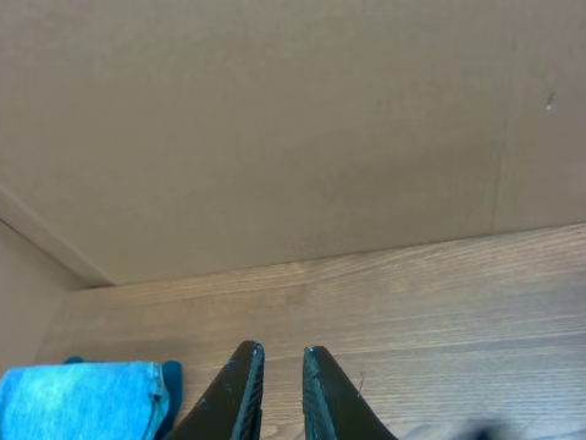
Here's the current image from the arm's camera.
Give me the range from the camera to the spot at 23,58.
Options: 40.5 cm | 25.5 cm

40.5 cm

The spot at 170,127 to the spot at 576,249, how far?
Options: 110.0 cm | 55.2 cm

55.2 cm

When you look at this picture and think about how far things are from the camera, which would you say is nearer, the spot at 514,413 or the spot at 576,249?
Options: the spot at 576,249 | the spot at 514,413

the spot at 514,413

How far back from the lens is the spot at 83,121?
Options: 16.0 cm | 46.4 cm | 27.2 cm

46.4 cm

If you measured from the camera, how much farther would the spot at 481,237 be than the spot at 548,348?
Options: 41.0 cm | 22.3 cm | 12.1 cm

12.1 cm

